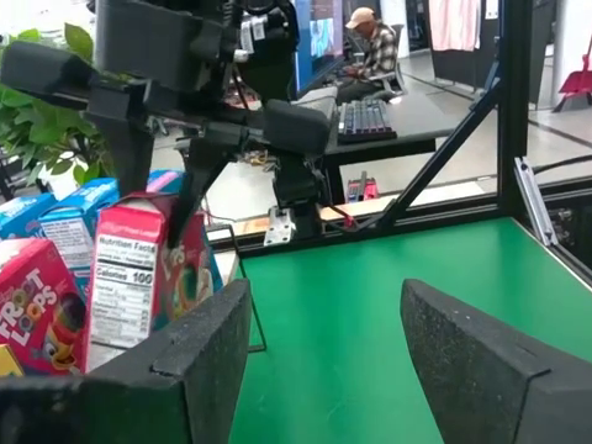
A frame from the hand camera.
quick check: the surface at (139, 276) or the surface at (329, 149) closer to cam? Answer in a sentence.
In the comparison between the surface at (139, 276) and the surface at (329, 149), the closer to the camera is the surface at (139, 276).
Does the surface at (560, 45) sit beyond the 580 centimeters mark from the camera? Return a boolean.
False
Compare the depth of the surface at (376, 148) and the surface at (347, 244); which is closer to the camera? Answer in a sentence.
Measured from the camera, the closer of the surface at (376, 148) and the surface at (347, 244) is the surface at (347, 244).
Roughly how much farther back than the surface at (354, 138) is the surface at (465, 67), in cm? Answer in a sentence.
Depth-wise, the surface at (465, 67) exceeds the surface at (354, 138) by 371.9 centimeters.
